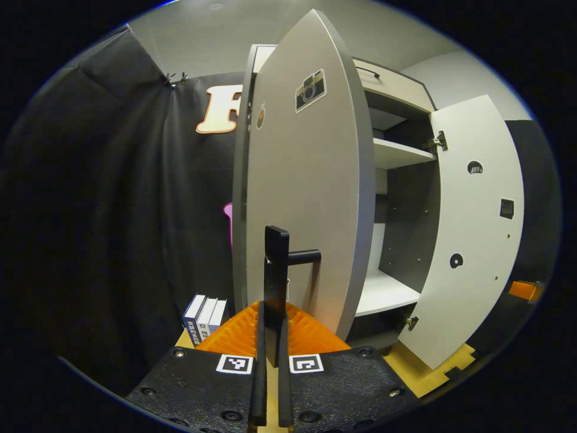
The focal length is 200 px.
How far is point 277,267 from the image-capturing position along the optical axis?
0.107 m

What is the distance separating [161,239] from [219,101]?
0.426 metres

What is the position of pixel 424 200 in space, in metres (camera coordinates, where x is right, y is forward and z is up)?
(0.328, 0.376, 0.044)

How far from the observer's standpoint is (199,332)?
0.247 meters

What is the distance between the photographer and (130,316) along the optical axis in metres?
0.303

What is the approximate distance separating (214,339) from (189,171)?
42.3 centimetres

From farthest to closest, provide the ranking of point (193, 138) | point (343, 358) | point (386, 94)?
1. point (193, 138)
2. point (386, 94)
3. point (343, 358)

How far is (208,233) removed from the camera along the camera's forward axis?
1.393ft

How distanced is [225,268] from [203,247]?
0.264ft

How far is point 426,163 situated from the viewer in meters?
0.349

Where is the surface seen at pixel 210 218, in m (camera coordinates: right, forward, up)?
(-0.183, 0.423, -0.005)

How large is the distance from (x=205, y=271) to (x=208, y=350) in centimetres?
40.7

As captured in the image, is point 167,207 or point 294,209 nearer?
point 294,209

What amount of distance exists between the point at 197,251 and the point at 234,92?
0.478 metres

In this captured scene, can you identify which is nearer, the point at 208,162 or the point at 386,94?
the point at 386,94

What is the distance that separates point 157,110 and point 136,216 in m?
0.320

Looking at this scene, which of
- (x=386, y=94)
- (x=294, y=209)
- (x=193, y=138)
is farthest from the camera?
(x=193, y=138)

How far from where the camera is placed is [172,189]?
0.393 m

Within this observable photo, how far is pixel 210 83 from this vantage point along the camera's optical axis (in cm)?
38.4

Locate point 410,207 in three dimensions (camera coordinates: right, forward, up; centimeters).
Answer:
(31.2, 42.0, 2.8)

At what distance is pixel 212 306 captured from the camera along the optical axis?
0.956ft

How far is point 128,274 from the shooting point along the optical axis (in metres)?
0.325

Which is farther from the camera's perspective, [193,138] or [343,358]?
[193,138]
